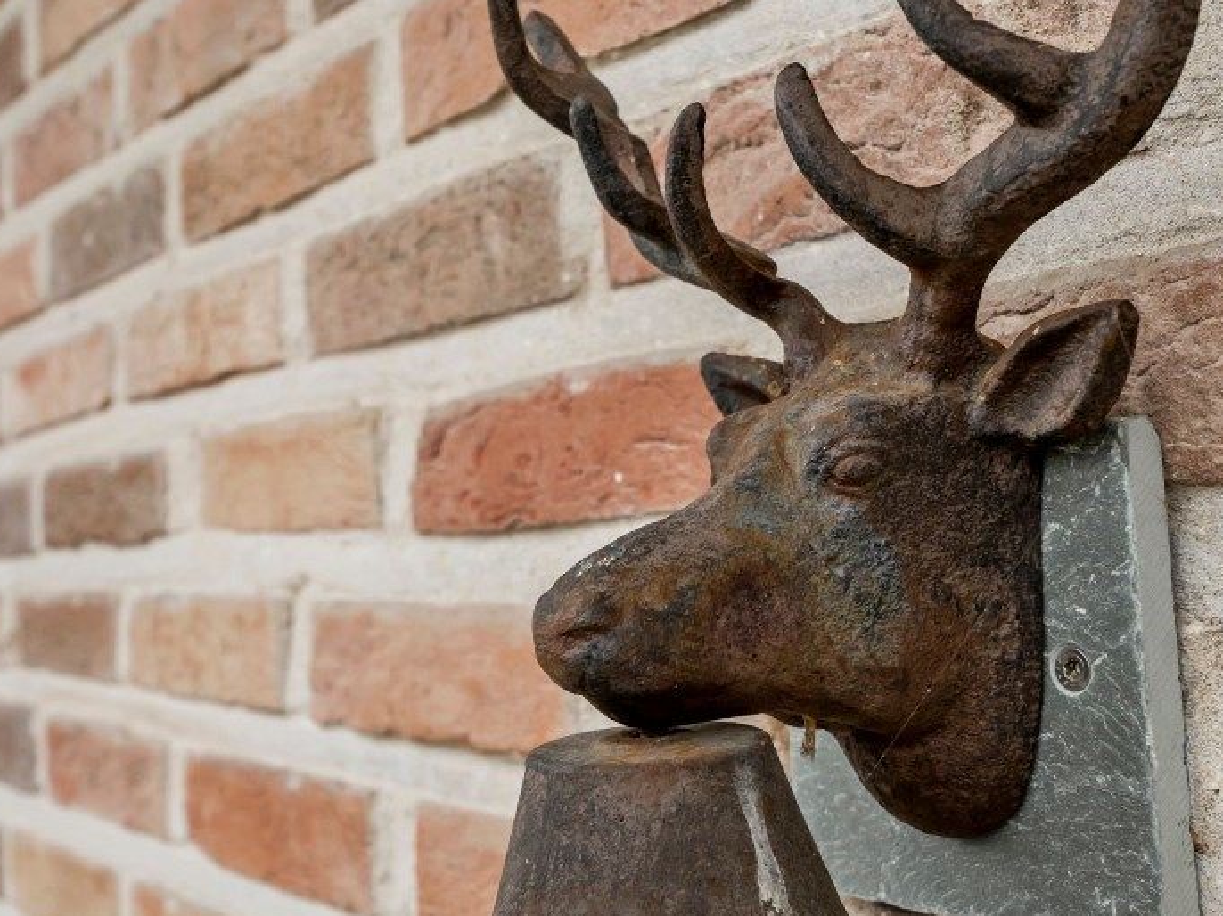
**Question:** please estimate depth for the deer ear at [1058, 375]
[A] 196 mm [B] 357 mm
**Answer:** [B]

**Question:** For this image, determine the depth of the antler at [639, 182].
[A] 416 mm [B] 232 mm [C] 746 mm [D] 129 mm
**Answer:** [A]

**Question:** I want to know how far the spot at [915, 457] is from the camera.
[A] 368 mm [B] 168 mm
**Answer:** [A]

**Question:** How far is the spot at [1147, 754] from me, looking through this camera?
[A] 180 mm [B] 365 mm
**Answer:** [B]

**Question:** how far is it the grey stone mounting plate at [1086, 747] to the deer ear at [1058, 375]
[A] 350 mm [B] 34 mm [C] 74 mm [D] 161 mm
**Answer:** [C]

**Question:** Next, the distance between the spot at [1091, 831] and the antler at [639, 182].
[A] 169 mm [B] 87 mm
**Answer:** [A]

